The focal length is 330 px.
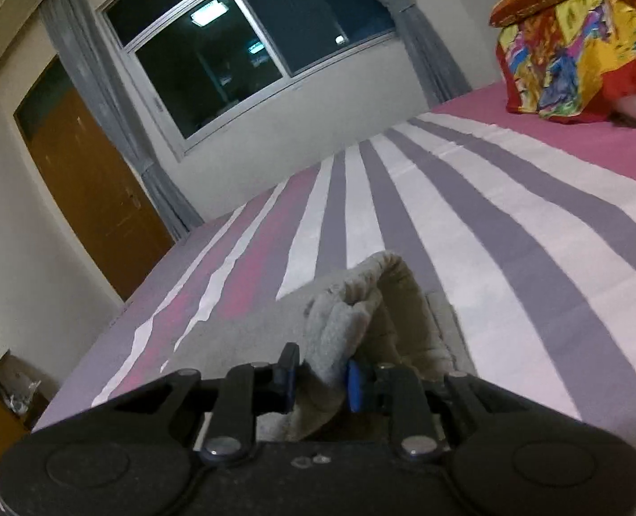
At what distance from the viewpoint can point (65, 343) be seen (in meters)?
1.81

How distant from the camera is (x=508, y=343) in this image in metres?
0.20

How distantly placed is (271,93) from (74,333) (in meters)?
2.15

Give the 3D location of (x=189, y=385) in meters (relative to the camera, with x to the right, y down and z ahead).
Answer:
(-0.035, 0.035, 0.082)

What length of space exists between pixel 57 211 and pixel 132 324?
87.00 inches

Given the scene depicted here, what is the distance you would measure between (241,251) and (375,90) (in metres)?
1.50

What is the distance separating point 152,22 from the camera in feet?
5.24

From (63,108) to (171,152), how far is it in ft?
3.48

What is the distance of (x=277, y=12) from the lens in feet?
5.23

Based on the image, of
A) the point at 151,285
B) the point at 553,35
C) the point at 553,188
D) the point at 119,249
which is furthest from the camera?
the point at 119,249

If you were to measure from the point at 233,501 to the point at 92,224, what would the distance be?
2.71m

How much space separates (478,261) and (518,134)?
0.38 m

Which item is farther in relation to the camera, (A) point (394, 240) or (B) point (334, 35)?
(B) point (334, 35)

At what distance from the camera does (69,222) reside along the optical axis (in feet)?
6.95

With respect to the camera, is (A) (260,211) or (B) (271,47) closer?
(A) (260,211)

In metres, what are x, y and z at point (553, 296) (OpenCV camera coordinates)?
(0.180, 0.027, 0.206)

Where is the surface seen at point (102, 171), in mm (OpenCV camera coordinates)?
(-1522, -636, 1950)

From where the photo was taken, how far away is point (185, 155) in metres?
1.95

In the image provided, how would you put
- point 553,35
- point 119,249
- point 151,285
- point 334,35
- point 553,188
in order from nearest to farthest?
point 553,188 → point 553,35 → point 151,285 → point 334,35 → point 119,249

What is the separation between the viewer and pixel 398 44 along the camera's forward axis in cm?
161.5

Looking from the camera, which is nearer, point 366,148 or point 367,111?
point 366,148

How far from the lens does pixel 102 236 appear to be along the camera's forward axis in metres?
2.17

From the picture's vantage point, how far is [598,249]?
208 mm
